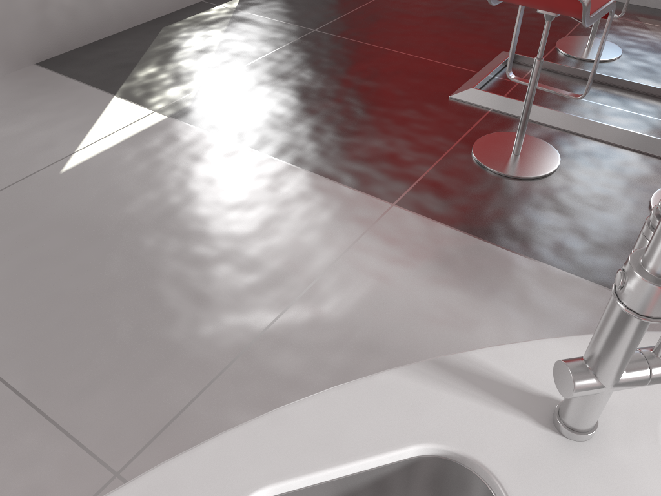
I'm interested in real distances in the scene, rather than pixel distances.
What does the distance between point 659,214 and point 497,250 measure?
1819mm

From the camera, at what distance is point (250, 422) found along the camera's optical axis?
68cm

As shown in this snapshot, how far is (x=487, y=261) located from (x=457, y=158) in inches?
29.4

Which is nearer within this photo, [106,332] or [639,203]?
[106,332]

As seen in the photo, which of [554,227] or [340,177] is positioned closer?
[554,227]

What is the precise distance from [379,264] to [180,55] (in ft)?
7.60

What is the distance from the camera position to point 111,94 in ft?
10.8

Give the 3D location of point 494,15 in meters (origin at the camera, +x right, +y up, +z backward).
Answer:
(1.23, 1.74, -4.30)

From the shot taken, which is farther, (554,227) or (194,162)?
(194,162)

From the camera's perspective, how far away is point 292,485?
25.0 inches

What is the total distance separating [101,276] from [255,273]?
576 mm

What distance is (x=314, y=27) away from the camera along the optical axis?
411 centimetres

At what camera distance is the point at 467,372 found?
74 cm

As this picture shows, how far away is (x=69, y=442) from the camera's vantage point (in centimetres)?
163

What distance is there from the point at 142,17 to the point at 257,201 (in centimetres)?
243

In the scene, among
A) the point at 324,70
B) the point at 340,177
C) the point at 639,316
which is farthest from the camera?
the point at 324,70

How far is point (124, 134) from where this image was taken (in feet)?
9.68

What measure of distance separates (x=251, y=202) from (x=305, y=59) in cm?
155

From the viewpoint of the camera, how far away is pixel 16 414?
1.70 m

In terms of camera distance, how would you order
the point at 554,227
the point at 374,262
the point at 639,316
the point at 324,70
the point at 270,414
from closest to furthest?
1. the point at 639,316
2. the point at 270,414
3. the point at 374,262
4. the point at 554,227
5. the point at 324,70

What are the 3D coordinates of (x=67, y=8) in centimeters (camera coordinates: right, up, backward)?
(-168, 153, -365)

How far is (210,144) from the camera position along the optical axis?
287 centimetres

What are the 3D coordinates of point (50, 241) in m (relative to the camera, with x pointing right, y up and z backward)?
(-1.13, 0.03, -2.30)
